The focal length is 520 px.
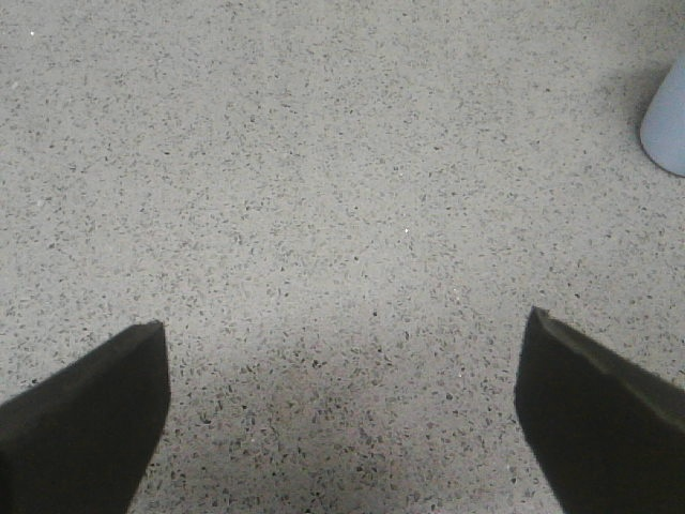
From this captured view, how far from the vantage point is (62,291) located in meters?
0.269

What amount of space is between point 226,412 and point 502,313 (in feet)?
0.495

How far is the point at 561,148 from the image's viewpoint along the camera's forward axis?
33.9 centimetres

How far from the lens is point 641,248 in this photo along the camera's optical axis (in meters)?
0.309

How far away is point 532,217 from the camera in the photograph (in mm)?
313

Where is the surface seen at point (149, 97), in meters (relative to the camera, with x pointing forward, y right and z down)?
(0.329, -0.121, -0.084)

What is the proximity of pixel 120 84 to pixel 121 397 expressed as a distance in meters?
0.294

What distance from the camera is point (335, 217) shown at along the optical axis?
0.302 metres

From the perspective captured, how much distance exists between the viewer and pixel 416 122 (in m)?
0.338

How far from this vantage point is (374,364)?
0.870 ft

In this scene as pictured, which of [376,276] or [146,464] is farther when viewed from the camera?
[376,276]

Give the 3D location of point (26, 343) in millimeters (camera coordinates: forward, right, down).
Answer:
(256, -154, 53)

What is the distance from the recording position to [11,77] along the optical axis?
0.328 m

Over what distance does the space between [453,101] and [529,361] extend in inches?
10.82

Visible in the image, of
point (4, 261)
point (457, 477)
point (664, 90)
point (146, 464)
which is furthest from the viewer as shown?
point (664, 90)

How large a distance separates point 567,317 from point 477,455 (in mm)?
90

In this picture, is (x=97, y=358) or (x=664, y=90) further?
(x=664, y=90)

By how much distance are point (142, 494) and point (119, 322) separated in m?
0.080

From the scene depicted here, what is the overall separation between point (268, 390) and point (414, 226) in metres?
0.122

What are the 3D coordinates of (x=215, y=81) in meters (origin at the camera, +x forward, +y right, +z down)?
(0.340, -0.082, -0.098)

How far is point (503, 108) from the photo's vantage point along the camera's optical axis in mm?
350

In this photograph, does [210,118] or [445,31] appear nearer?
[210,118]

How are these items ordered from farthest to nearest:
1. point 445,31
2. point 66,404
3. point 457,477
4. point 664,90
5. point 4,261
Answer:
point 445,31 → point 664,90 → point 4,261 → point 457,477 → point 66,404
